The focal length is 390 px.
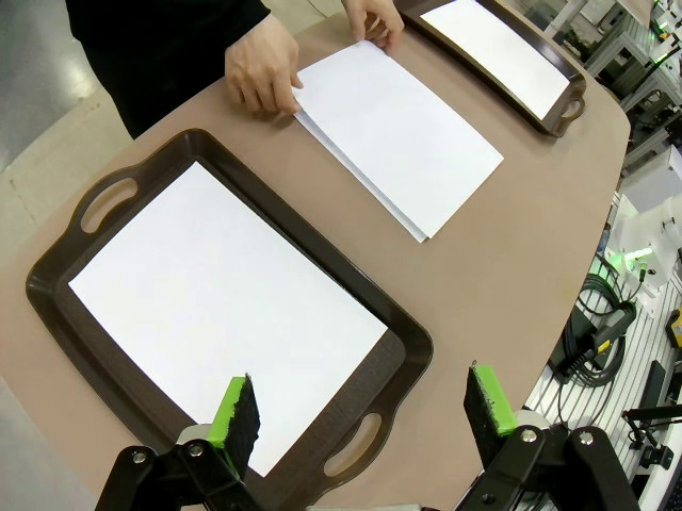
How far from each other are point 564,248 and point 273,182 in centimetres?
44.6

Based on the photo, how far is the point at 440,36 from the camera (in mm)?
575

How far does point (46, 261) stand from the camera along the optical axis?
338mm

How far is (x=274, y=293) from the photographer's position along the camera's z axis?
1.336ft

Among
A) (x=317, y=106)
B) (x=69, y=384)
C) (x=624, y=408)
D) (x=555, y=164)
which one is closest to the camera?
(x=69, y=384)

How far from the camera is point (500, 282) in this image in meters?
0.486

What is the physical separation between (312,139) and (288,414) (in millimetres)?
334

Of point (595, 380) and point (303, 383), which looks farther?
point (595, 380)

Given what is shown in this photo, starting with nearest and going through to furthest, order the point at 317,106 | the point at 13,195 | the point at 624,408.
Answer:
1. the point at 317,106
2. the point at 624,408
3. the point at 13,195

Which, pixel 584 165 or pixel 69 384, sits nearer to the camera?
pixel 69 384

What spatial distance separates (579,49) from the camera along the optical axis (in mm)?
2055

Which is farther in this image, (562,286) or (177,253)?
(562,286)

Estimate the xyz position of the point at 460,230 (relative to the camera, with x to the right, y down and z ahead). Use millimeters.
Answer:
(159, -39, 494)

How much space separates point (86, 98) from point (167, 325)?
5.340 ft

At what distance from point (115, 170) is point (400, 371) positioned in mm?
391

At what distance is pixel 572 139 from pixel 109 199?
2.541 feet

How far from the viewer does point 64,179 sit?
1.258m

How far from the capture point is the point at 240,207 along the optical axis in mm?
426

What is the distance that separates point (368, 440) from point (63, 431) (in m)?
0.337

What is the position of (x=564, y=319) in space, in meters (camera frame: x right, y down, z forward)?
(0.328, 0.088, 0.496)

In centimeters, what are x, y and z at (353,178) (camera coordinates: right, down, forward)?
(1.6, -10.3, 47.9)

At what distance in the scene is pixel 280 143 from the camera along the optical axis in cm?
47.1

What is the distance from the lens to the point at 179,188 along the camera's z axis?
0.415 metres
